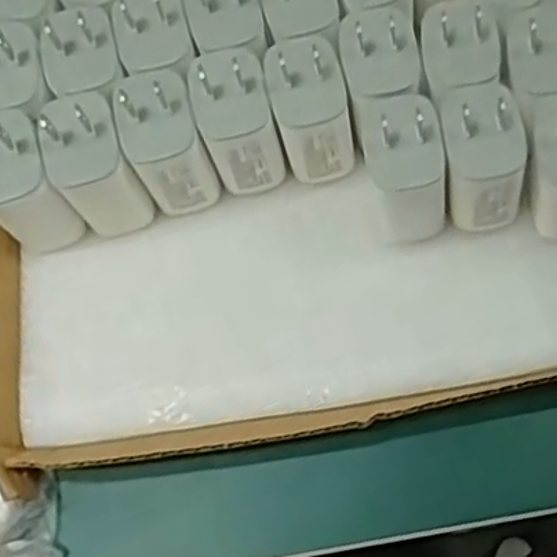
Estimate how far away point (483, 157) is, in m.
0.316
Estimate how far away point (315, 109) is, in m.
0.322
